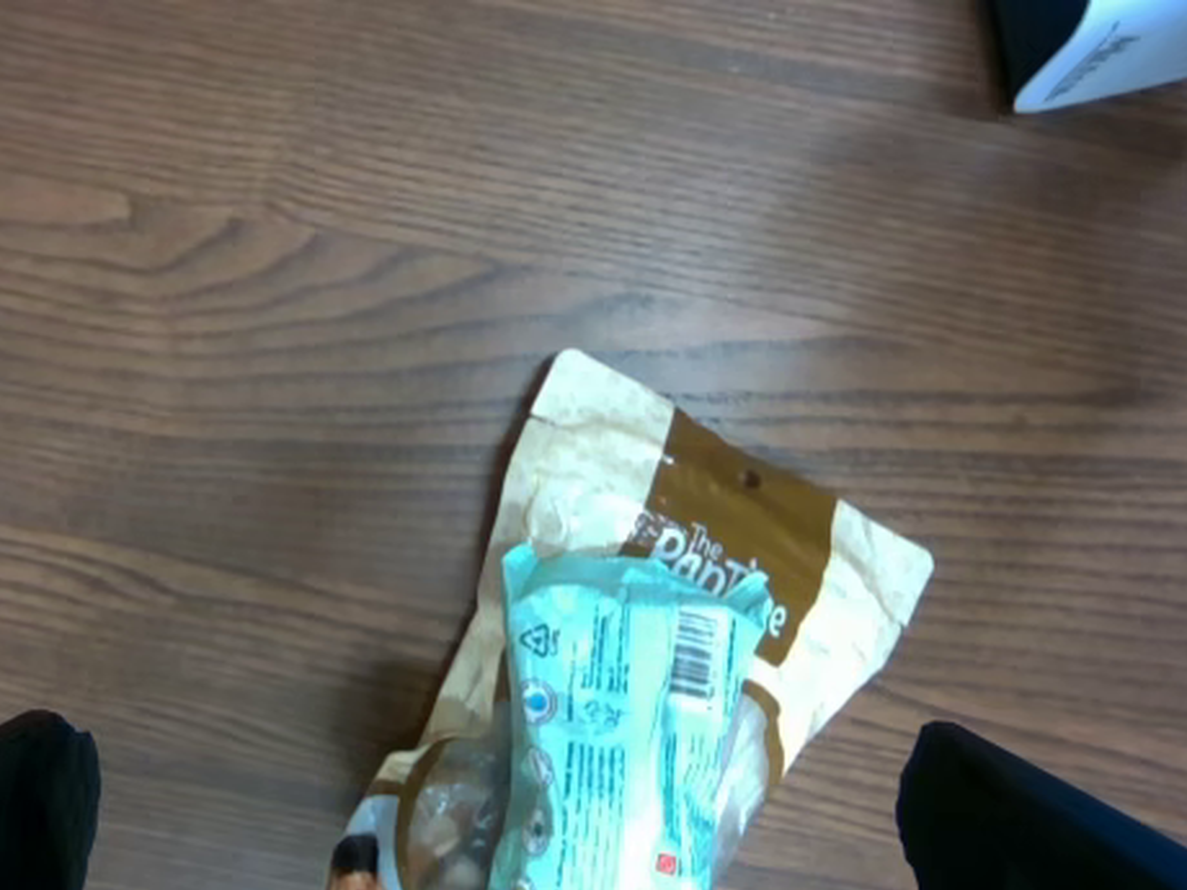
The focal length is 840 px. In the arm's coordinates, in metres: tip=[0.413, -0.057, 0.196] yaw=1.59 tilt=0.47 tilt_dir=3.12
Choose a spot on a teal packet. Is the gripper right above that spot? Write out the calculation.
Teal packet: at (630, 646)
Spot straight below the gripper: (468, 570)
Offset right in the image: about 0.047 m
Offset up in the image: about -0.016 m
Image right, in the arm's axes = (cos(yaw), sin(yaw)) = (cos(1.59), sin(1.59)) = (-0.019, 1.000)
Image up, in the arm's axes = (-sin(yaw), cos(yaw)) = (-1.000, -0.019)
Move = offset right * image right + offset up * image up = 0.047 * (-0.019, 1.000) + (-0.016) * (-1.000, -0.019) = (0.015, 0.047) m
New position = tip + move = (0.413, -0.057) + (0.015, 0.047) = (0.428, -0.010) m
Length of the move = sqrt(0.015^2 + 0.047^2) = 0.049 m
Lined up (within 0.02 m)? 0.049 >= 0.02, so no
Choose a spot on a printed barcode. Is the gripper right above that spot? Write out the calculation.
Printed barcode: at (700, 630)
Spot straight below the gripper: (468, 570)
Offset right in the image: about 0.068 m
Offset up in the image: about -0.012 m
Image right, in the arm's axes = (cos(yaw), sin(yaw)) = (cos(1.59), sin(1.59)) = (-0.019, 1.000)
Image up, in the arm's axes = (-sin(yaw), cos(yaw)) = (-1.000, -0.019)
Move = offset right * image right + offset up * image up = 0.068 * (-0.019, 1.000) + (-0.012) * (-1.000, -0.019) = (0.011, 0.068) m
New position = tip + move = (0.413, -0.057) + (0.011, 0.068) = (0.424, 0.011) m
Length of the move = sqrt(0.011^2 + 0.068^2) = 0.069 m
Lined up (within 0.02 m)? 0.069 >= 0.02, so no
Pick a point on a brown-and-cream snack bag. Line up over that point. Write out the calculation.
Brown-and-cream snack bag: at (625, 486)
Spot straight below the gripper: (468, 570)
Offset right in the image: about 0.049 m
Offset up in the image: about 0.030 m
Image right, in the arm's axes = (cos(yaw), sin(yaw)) = (cos(1.59), sin(1.59)) = (-0.019, 1.000)
Image up, in the arm's axes = (-sin(yaw), cos(yaw)) = (-1.000, -0.019)
Move = offset right * image right + offset up * image up = 0.049 * (-0.019, 1.000) + 0.030 * (-1.000, -0.019) = (-0.031, 0.048) m
New position = tip + move = (0.413, -0.057) + (-0.031, 0.048) = (0.382, -0.009) m
Length of the move = sqrt((-0.031)^2 + 0.048^2) = 0.057 m
Lined up before the move (within 0.02 m)? 0.057 >= 0.02, so no
